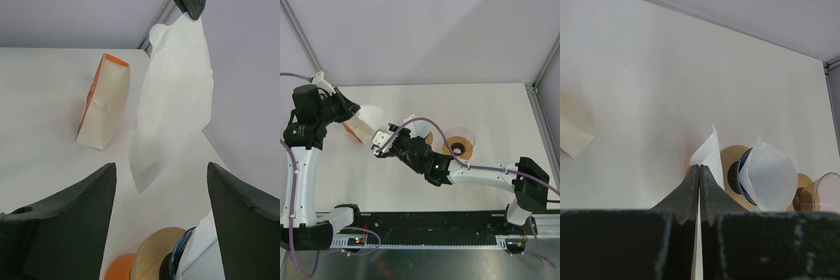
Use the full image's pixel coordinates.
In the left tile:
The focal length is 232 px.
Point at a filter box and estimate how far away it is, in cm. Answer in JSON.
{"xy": [102, 102], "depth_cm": 42.6}
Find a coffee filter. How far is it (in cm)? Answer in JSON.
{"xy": [174, 99], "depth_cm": 18.6}
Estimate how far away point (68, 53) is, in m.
0.563
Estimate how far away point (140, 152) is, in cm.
18.8
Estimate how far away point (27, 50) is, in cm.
49.7
